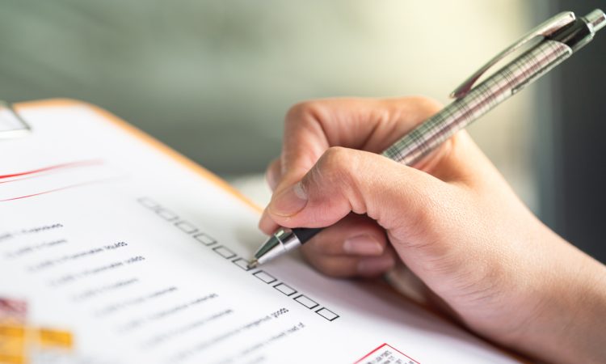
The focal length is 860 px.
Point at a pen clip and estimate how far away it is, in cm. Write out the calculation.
Location: (516, 45)
Opposite edges: (450, 95), (571, 11)
Size in the image = sqrt((571 - 450)^2 + (95 - 11)^2) = 147 px
Real size ≈ 4.3 cm
Depth = focal length * real size / size in the image = 860 * 4.3 / 147 = 25.2 cm
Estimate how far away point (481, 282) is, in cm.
24.6
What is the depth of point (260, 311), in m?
0.23
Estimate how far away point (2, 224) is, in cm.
22.4
